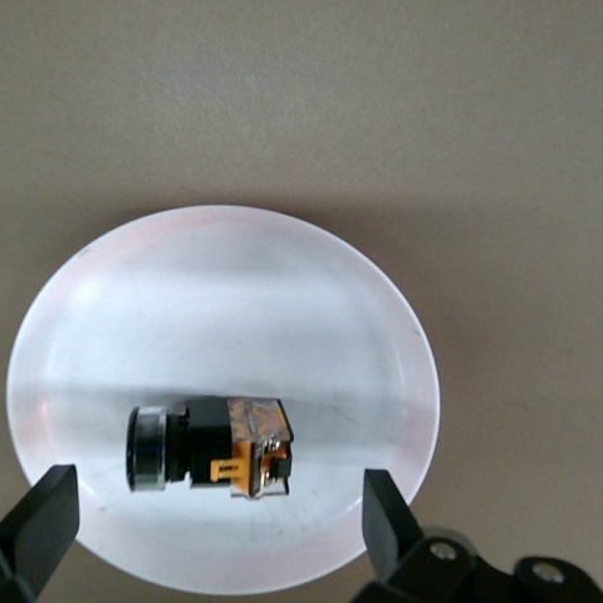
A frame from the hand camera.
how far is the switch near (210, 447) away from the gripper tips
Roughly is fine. That's about 3 centimeters.
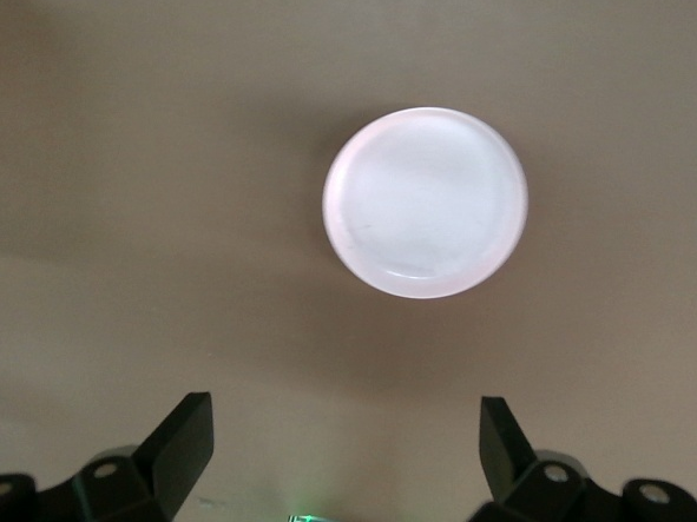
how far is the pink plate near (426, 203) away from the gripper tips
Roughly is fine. That's about 30 centimeters.
